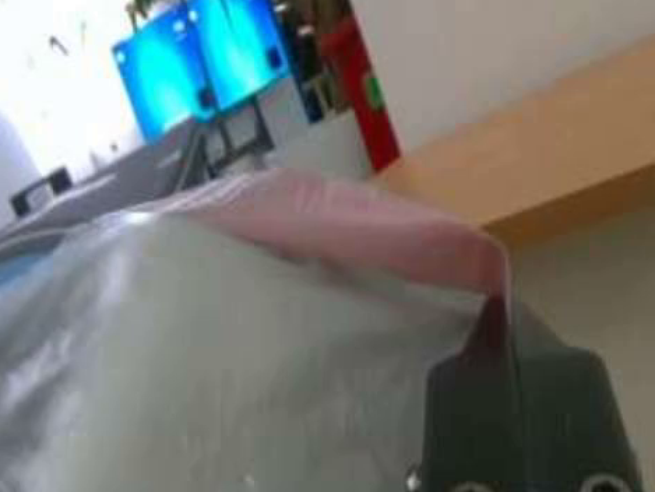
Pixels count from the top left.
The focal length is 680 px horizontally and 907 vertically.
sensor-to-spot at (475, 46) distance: 28.3 in
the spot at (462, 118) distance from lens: 29.7 in
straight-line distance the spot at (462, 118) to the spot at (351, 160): 14.3 in
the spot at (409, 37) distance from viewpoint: 30.2 in
